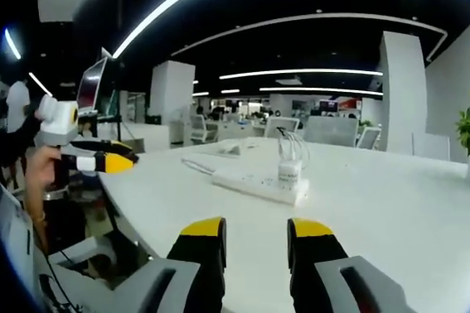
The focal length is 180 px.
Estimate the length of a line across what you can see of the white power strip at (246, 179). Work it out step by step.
Real size ≈ 21.4 cm
Opposite edges: (214, 171), (306, 194)
Apparent size = √((306 - 214)² + (194 - 171)²) = 95 px
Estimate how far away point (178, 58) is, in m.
4.168
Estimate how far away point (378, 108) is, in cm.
361.4
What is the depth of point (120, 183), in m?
0.315
